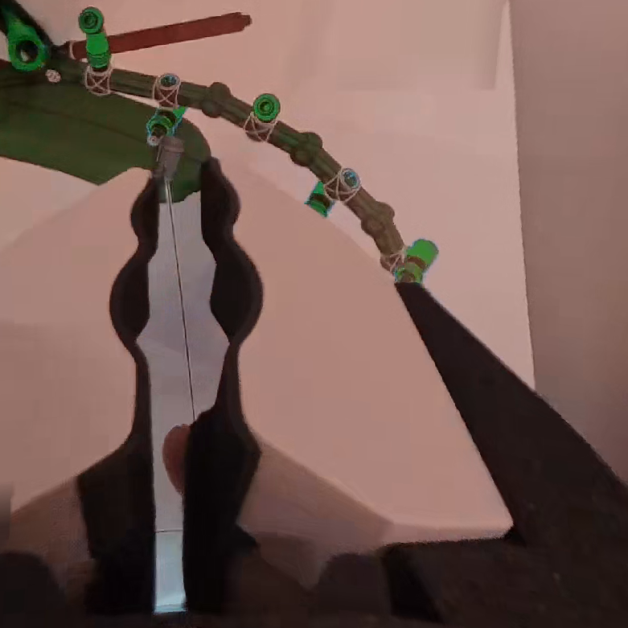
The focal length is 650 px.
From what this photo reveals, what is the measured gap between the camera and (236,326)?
0.332ft

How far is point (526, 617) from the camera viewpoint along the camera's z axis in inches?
2.57

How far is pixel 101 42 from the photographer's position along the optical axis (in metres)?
0.137

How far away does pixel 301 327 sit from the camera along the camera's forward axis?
0.291 ft
